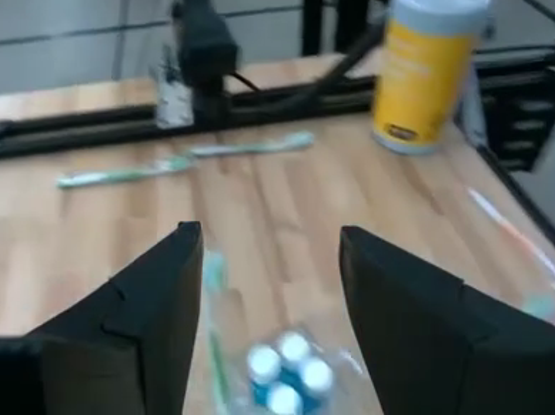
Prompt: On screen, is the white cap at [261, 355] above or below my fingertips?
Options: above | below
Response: below

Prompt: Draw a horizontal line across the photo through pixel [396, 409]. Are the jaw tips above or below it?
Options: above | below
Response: above

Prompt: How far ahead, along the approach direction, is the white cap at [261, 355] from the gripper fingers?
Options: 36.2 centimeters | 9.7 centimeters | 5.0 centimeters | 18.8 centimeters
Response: 18.8 centimeters

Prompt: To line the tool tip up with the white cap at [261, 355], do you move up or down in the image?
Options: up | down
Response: down

